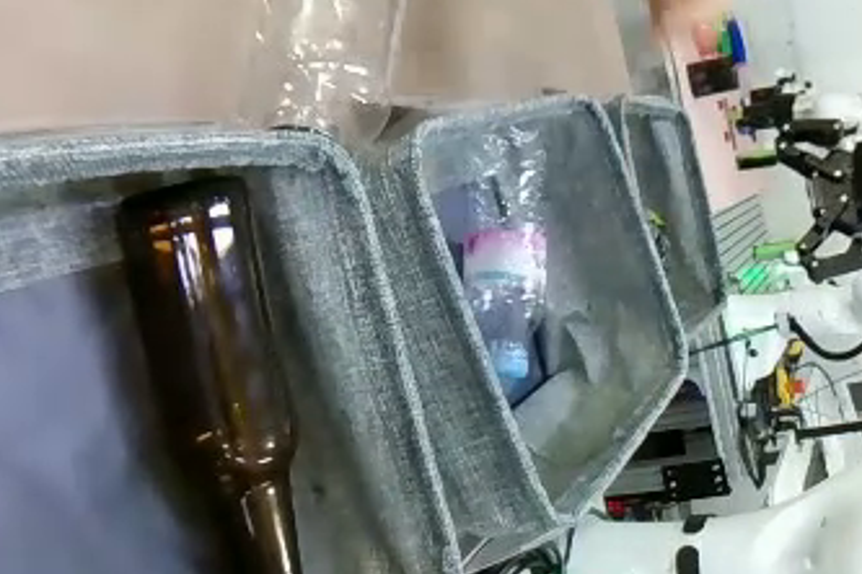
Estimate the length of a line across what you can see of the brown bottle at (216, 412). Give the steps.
Actual size ≈ 5.0 cm
Endpoints: (168, 423), (287, 398)
Size in pixels = √((287 − 168)² + (423 − 398)²) = 122 px
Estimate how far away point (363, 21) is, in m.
0.55
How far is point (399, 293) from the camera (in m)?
0.44
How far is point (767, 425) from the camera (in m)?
2.22
